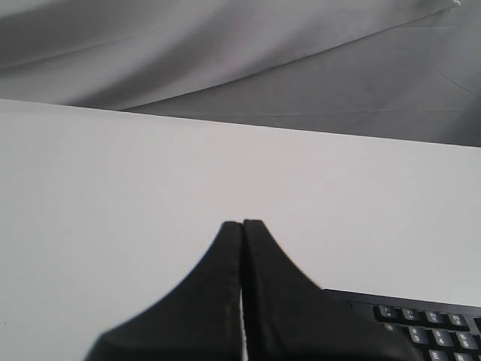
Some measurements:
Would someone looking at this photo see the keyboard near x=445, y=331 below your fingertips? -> Yes.
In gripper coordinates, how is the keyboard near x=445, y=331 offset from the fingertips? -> The fingertips need to go 6.2 in to the right, 5.9 in down and 4.8 in forward.
